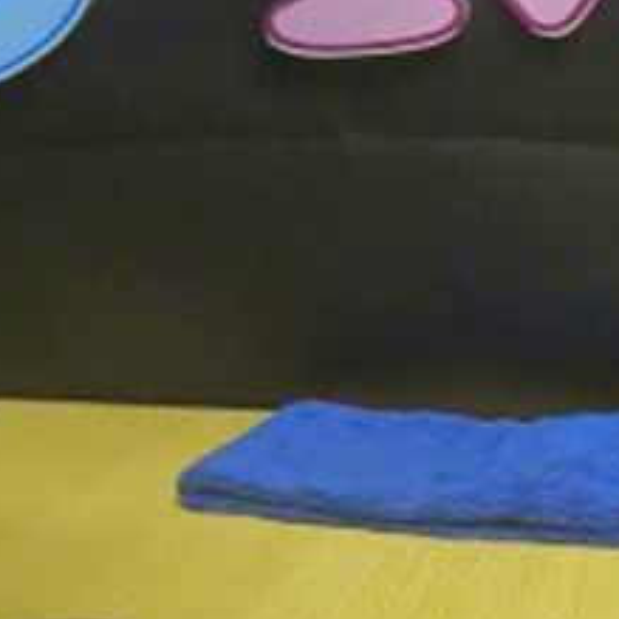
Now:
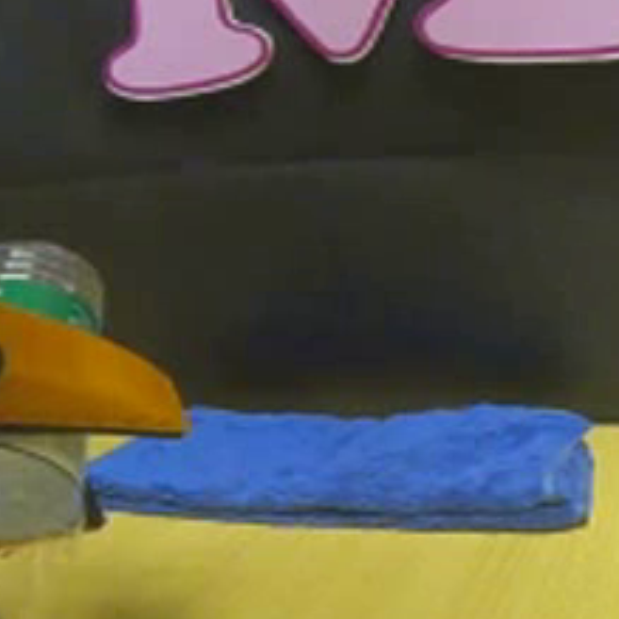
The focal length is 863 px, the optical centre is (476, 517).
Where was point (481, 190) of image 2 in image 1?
out of view
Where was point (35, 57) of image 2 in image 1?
[179, 3]
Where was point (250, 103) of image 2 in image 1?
[429, 71]
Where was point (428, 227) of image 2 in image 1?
[610, 219]
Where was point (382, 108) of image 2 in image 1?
[572, 91]
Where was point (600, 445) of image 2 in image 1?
out of view
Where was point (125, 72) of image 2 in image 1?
[291, 24]
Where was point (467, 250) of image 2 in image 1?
out of view
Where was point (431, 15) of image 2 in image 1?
out of view
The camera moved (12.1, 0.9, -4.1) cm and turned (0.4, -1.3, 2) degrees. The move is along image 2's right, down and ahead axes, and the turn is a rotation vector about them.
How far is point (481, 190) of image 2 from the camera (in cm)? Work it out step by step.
Same point in image 1: out of view, so can't triangulate
Estimated depth ≈ 52.3 cm
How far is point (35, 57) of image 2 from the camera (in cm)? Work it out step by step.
Same point in image 1: (179, 3)
Lens distortion: too large to triangulate
Estimated depth ≈ 46.2 cm
